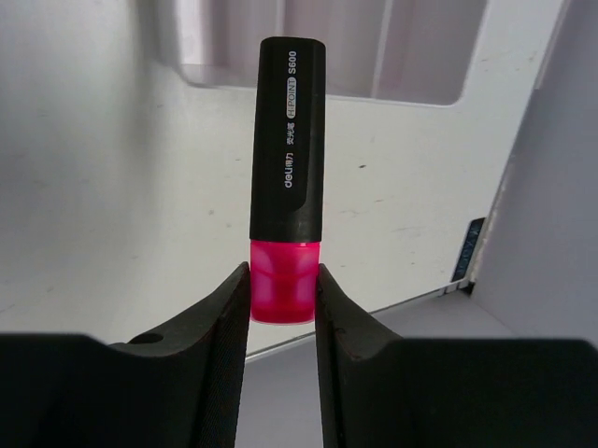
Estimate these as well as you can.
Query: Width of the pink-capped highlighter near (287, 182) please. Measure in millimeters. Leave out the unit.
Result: 27
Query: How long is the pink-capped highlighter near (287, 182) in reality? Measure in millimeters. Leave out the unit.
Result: 106
